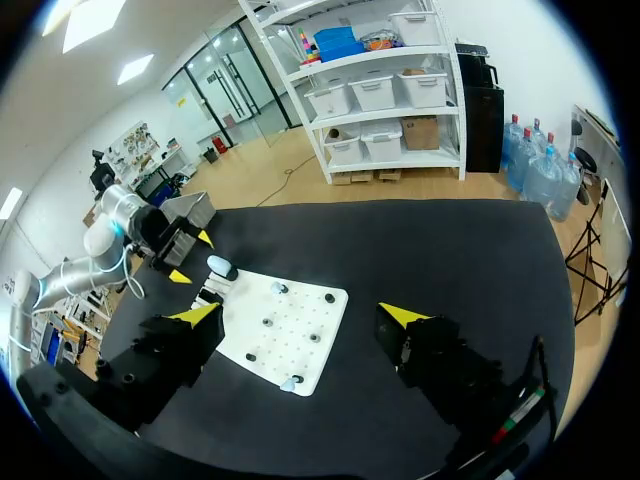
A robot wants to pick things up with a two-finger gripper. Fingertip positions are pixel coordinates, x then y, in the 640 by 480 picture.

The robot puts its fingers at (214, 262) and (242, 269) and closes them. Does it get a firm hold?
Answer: Yes

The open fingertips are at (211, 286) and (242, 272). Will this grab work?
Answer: No

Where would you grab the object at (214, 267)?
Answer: [[218, 281], [230, 260]]

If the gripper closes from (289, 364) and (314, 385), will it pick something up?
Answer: No

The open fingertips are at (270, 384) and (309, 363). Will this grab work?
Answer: No

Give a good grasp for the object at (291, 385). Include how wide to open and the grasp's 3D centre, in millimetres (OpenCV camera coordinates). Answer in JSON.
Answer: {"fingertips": [[282, 372], [304, 394]], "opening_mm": 45, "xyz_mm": [-18, 189, 218]}

